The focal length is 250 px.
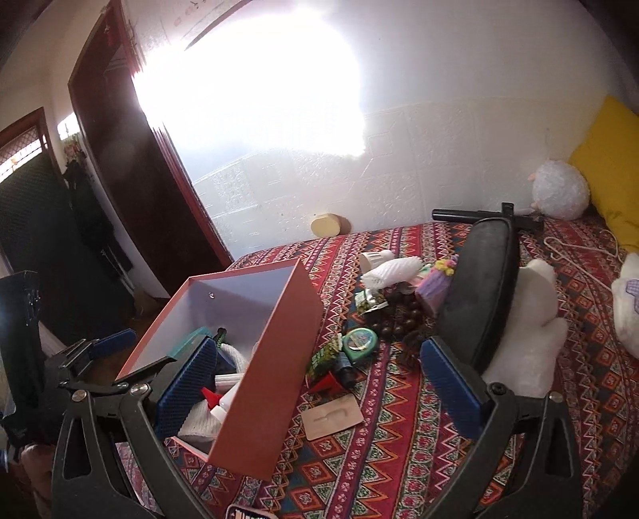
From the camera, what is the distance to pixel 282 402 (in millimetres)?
287

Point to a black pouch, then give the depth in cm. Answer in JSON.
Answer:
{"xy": [479, 295], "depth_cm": 23.6}

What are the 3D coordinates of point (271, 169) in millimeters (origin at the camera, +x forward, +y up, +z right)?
(722, 299, -136)

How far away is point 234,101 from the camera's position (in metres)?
0.608

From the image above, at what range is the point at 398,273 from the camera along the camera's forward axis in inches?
15.08

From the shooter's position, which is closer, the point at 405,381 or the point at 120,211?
the point at 405,381

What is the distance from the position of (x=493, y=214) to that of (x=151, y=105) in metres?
1.240

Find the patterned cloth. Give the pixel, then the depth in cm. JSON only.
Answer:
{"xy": [399, 459], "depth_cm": 20.1}

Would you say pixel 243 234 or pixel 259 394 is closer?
pixel 259 394

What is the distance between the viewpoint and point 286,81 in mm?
532

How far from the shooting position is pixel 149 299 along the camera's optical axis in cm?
177.6

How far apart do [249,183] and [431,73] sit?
654 mm

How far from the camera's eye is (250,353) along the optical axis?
428 millimetres

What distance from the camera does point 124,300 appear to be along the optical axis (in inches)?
69.17

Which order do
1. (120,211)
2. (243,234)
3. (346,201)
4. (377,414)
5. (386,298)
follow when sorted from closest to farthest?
(377,414) → (386,298) → (346,201) → (243,234) → (120,211)

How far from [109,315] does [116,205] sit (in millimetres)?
1107

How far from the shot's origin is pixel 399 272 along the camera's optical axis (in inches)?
15.08

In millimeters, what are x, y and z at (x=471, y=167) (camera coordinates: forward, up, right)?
(502, 252, 403)

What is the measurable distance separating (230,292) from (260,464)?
0.351 meters
